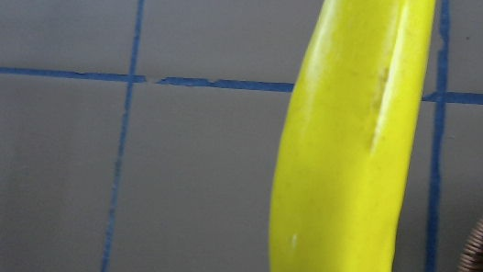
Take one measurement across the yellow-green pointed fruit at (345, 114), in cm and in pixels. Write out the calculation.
True size: about 3.7 cm
Endpoints: (290, 106), (414, 125)
Apparent size = sqrt((414 - 290)^2 + (125 - 106)^2) = 125 px
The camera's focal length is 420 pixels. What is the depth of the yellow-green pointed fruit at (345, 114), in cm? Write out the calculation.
Distance = focal length * true size / apparent size = 420 * 3.7 / 125 = 12.4 cm
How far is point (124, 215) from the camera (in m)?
0.542
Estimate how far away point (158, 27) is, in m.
0.563
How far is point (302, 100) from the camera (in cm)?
12.6
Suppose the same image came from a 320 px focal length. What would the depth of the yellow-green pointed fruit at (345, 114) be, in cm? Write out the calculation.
Distance = focal length * true size / apparent size = 320 * 3.7 / 125 = 9.5 cm
